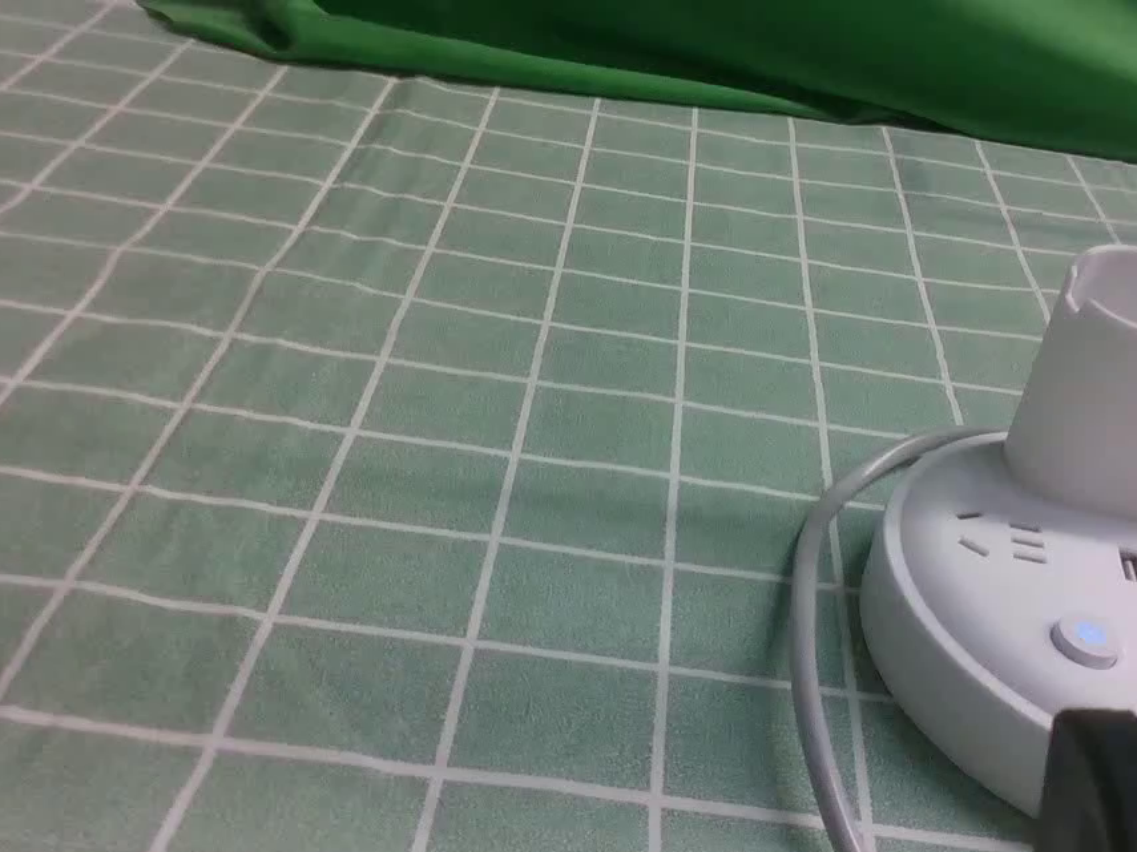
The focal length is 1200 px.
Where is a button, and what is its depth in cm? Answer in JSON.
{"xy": [1085, 642], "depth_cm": 28.0}
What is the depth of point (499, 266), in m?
0.462
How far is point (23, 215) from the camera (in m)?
0.440
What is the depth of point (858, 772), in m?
0.286
